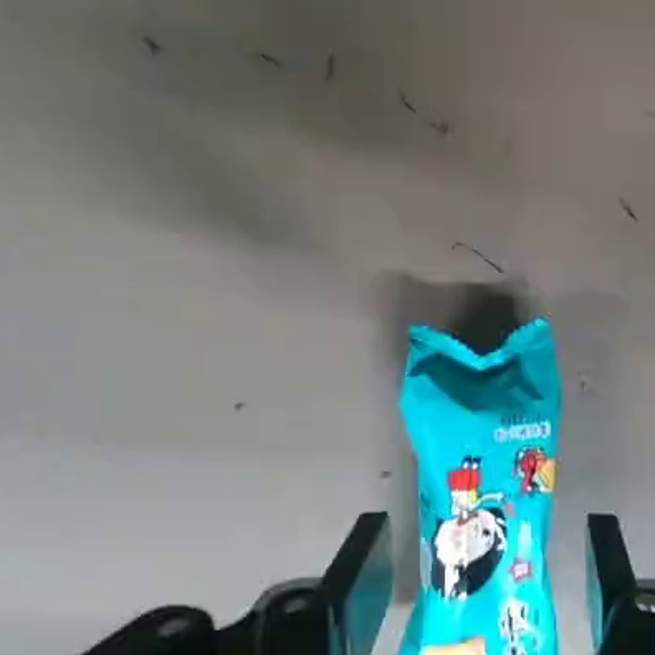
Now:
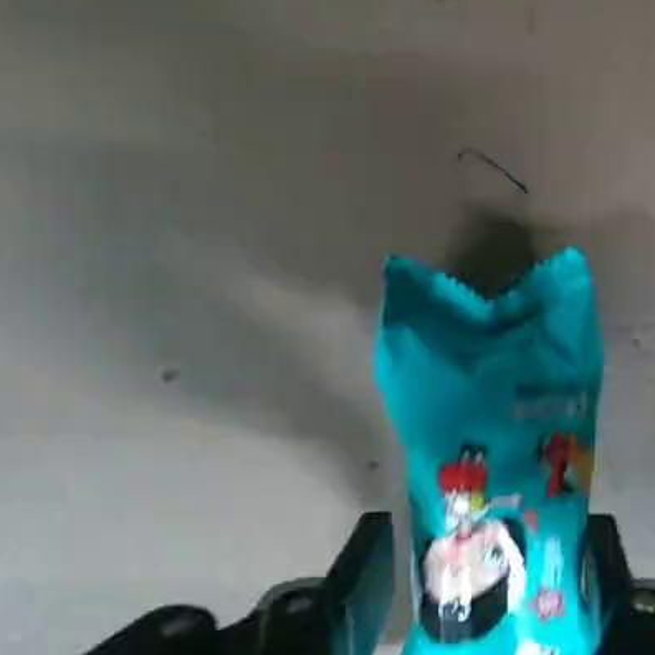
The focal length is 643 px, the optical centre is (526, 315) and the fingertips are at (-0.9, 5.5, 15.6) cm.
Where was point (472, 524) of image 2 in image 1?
[469, 512]
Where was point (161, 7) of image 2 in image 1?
[243, 144]
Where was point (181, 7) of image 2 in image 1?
[256, 143]
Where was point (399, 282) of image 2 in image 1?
[419, 342]
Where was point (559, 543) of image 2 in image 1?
[530, 527]
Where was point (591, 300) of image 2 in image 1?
[553, 354]
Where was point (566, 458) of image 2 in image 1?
[534, 467]
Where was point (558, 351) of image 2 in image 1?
[530, 391]
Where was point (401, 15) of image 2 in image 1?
[414, 147]
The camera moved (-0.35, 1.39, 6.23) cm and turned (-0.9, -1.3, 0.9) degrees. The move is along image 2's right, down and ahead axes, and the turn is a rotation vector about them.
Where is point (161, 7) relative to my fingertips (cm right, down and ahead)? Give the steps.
Match in image 1: (243, 144)
Lens distortion: small
With the camera's turn undone = (243, 144) rotated by (0.9, 1.3, -0.9) degrees = (256, 139)
Disparity in y = 139 - 7 = 132 px
Pixels from centre = 139 - 315 = -176 px
Depth = (focal length · move down - pixels from centre · move ahead) / disparity = (643 · 1.39 - (-176) · 6.23) / 132 = (893.77 - (-1096.48)) / 132 = 1990.25 / 132 = 15.1 cm
Right of the camera = (x - centre x) · depth / focal length = (161 - 526) · 15.1 / 643 = -8.6 cm
Down from the camera = (y - centre y) · depth / focal length = (7 - 315) · 15.1 / 643 = -7.2 cm
From the fingertips = (right, down, depth) - fingertips = (-8.6, -7.2, 15.1) - (-0.9, 5.5, 15.6) = (-7.7, -12.7, -0.5) cm
Between the fingers? no
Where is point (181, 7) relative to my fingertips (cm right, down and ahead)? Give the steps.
Match in image 1: (256, 143)
Lens distortion: small
With the camera's turn undone = (256, 143) rotated by (0.9, 1.3, -0.9) degrees = (269, 138)
Disparity in y = 138 - 7 = 131 px
Pixels from centre = 138 - 315 = -177 px
Depth = (focal length · move down - pixels from centre · move ahead) / disparity = (643 · 1.39 - (-177) · 6.23) / 131 = (893.77 - (-1102.71)) / 131 = 1996.48 / 131 = 15.2 cm
Right of the camera ≈ -8.3 cm
Down from the camera ≈ -7.4 cm
From the fingertips = (right, down, depth) - fingertips = (-8.3, -7.4, 15.2) - (-0.9, 5.5, 15.6) = (-7.4, -12.9, -0.4) cm
Between the fingers? no
